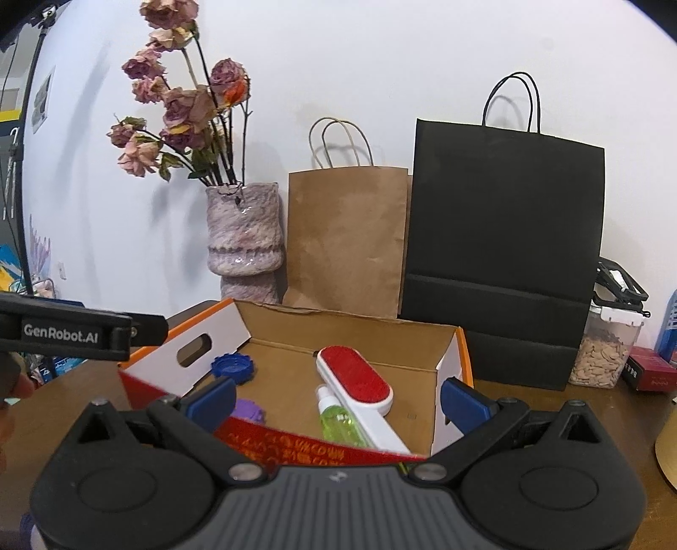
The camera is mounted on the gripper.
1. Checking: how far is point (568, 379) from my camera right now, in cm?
About 33.5 centimeters.
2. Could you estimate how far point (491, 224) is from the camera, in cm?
That's 33.4 centimeters.
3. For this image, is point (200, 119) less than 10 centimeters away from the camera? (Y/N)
N
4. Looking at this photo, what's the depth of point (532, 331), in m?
0.344 meters.
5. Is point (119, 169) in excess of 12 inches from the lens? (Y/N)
Y
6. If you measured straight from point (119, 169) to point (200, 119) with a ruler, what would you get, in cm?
It comes to 60.5 centimeters.
